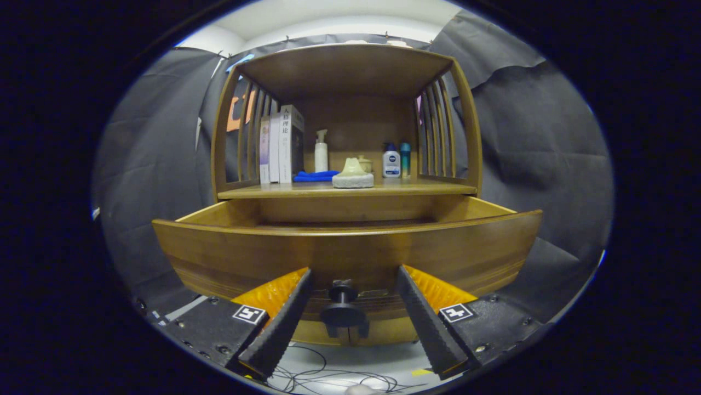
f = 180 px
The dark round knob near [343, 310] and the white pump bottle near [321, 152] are 562 millimetres apart.
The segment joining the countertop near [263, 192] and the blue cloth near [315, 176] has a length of 216 millimetres.
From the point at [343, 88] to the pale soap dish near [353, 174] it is 460 millimetres.
